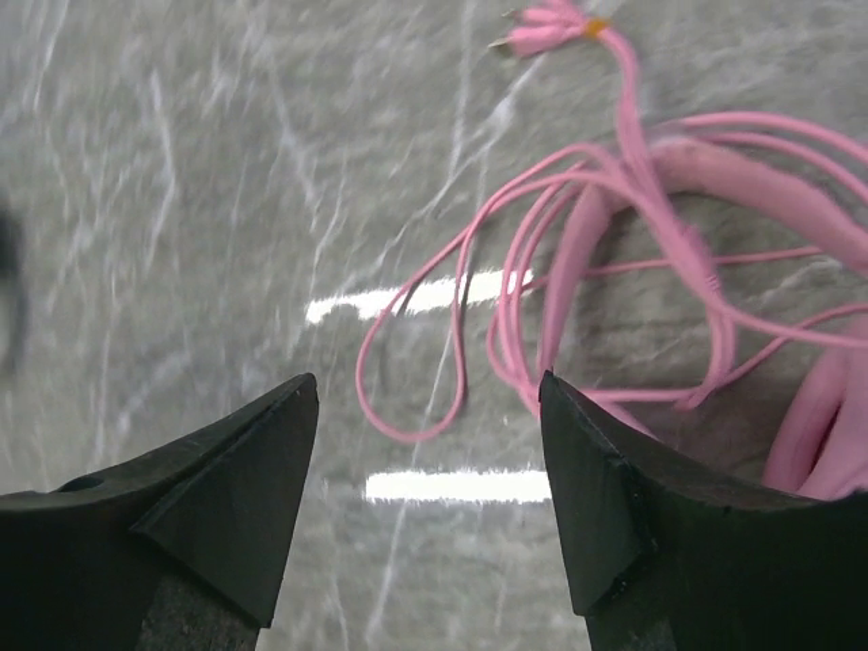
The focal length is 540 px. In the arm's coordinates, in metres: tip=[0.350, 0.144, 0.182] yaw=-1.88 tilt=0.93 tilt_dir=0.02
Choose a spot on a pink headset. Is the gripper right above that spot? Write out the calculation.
Pink headset: pixel (739, 182)
Spot straight below the gripper: (537, 355)
Gap right in the image: about 0.091 m
Gap up in the image: about 0.083 m
Image right, in the arm's axes = (cos(yaw), sin(yaw)) = (cos(-1.88), sin(-1.88)) = (-0.304, -0.953)
Image up, in the arm's axes = (-sin(yaw), cos(yaw)) = (0.953, -0.304)
Move = gap right * image right + gap up * image up = 0.091 * (-0.304, -0.953) + 0.083 * (0.953, -0.304) = (0.051, -0.112) m
Goal = tip + move = (0.350, 0.144) + (0.051, -0.112) = (0.401, 0.032) m
Distance to move = sqrt(0.051^2 + (-0.112)^2) = 0.123 m
Lined up (within 0.02 m)? 0.123 >= 0.02, so no
